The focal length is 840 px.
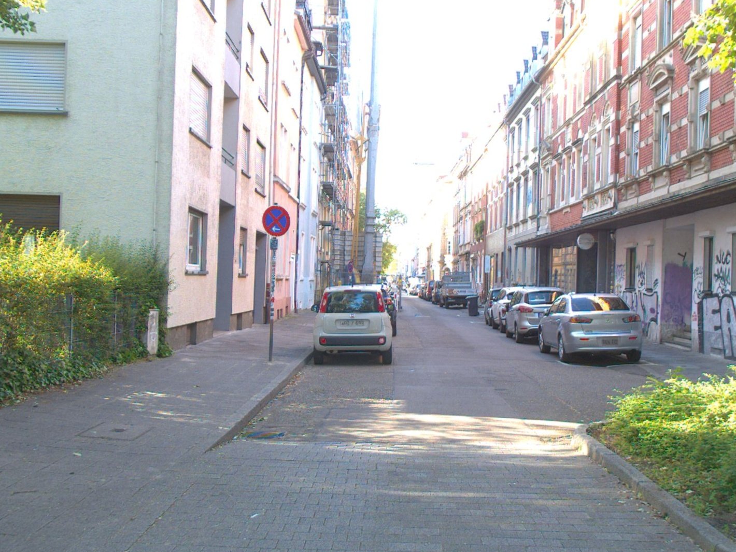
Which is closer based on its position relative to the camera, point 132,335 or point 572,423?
point 572,423

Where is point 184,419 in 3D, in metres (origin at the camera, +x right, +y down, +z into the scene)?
(-1.98, 1.47, 9.06)

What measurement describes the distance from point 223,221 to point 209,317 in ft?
13.0

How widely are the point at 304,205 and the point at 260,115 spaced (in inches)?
534

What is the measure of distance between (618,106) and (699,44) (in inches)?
837

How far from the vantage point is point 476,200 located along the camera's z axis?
76248 mm

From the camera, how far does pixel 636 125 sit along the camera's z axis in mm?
27575

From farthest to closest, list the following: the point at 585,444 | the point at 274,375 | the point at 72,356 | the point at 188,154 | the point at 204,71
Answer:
the point at 204,71 → the point at 188,154 → the point at 274,375 → the point at 72,356 → the point at 585,444

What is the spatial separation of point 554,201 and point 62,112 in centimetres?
2802

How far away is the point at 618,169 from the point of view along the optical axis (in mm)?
28918

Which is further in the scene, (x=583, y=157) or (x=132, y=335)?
(x=583, y=157)

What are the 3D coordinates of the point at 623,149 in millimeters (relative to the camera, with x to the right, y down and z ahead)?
(8723, -4129, 28443)

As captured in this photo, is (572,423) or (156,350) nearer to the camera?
(572,423)

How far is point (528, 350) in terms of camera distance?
69.6 ft

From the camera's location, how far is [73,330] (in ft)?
37.0

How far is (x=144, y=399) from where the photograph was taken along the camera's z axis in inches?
402

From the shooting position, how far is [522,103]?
49.6m

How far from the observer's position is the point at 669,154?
23.8m

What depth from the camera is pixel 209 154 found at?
18.8m

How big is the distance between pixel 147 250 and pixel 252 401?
5.98 meters

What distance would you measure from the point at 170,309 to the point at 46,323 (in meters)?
5.51

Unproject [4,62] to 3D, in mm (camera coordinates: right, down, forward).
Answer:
(-6913, -3874, 15910)

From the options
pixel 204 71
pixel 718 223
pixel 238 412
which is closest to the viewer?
pixel 238 412
